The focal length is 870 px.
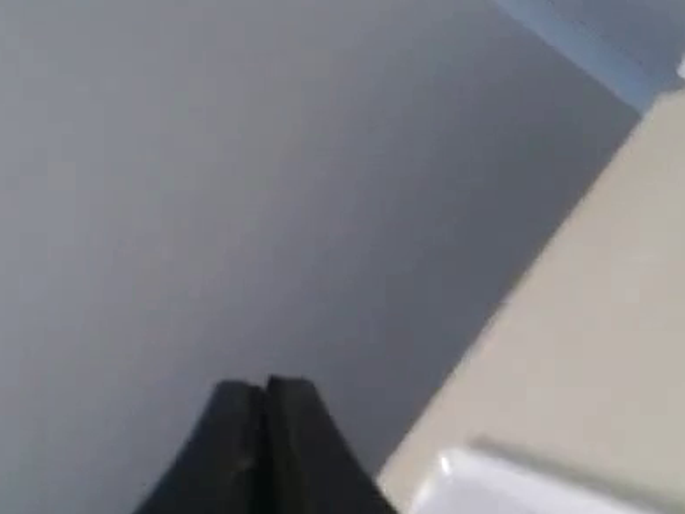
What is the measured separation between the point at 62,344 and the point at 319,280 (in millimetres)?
265

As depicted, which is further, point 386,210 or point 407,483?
point 386,210

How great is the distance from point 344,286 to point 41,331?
30.8 centimetres

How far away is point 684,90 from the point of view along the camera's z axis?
2.282 ft

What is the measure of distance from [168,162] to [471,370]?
0.37m

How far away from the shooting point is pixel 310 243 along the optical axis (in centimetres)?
90.3

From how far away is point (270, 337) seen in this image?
2.918ft

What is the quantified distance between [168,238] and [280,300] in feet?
0.43

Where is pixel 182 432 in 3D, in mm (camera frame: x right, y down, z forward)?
(-160, 175, 867)

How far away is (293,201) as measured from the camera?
0.90 metres

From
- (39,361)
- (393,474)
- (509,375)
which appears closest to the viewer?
(509,375)

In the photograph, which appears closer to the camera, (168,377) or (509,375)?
(509,375)

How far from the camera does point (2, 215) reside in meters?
0.80

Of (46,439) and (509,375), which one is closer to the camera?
(509,375)

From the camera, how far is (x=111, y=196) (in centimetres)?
83.5

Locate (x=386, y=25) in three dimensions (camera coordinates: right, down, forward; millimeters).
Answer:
(47, -249, 928)

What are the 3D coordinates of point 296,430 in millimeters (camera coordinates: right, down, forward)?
(-5, 20, 100)

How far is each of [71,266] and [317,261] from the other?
250mm

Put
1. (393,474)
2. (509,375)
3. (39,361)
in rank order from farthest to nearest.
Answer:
(39,361)
(393,474)
(509,375)

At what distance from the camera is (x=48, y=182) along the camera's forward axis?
2.669 ft

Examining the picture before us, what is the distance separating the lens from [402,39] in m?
0.94

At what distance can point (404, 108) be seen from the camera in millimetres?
936

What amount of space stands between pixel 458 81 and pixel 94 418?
52.1 cm
